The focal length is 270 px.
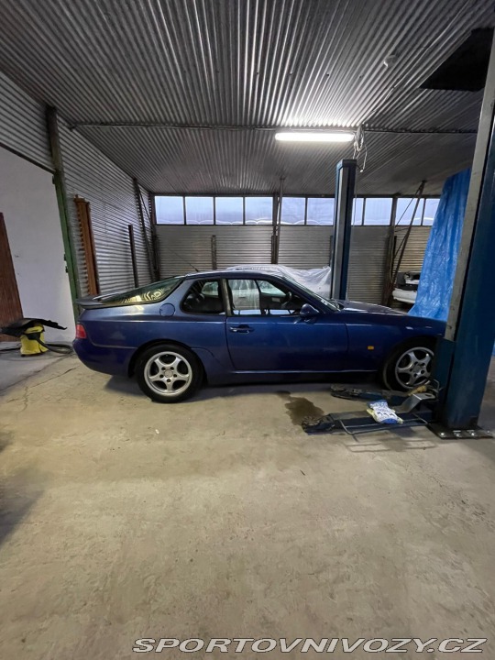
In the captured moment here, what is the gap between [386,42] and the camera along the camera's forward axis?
11.1ft

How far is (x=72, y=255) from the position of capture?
17.1ft

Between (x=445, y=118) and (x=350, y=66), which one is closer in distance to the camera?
(x=350, y=66)

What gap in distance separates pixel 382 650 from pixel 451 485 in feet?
3.94

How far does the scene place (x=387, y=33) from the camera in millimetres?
3256

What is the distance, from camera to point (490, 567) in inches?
53.5

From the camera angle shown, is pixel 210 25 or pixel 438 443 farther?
pixel 210 25

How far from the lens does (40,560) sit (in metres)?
1.40

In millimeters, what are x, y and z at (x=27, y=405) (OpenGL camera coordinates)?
(-2412, -827, -2959)

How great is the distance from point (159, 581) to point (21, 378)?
3.69 metres

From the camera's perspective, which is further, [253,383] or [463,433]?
[253,383]

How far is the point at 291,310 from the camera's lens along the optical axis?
2.97 m

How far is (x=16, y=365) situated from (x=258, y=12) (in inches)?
224

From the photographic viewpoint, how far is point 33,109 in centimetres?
441

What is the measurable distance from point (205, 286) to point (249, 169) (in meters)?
6.42

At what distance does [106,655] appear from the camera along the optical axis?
3.43 feet

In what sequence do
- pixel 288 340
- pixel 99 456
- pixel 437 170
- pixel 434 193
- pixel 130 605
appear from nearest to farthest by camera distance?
1. pixel 130 605
2. pixel 99 456
3. pixel 288 340
4. pixel 437 170
5. pixel 434 193

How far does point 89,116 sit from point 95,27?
2167 mm

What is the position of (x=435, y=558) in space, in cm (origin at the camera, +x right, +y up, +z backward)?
(98, -119, -140)

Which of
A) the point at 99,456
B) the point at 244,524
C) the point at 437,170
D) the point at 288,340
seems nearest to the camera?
the point at 244,524

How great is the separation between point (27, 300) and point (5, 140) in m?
2.87

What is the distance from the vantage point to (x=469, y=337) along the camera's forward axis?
2271 millimetres

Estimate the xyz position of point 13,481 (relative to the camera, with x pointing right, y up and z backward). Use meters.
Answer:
(-1.66, -1.08, -1.92)
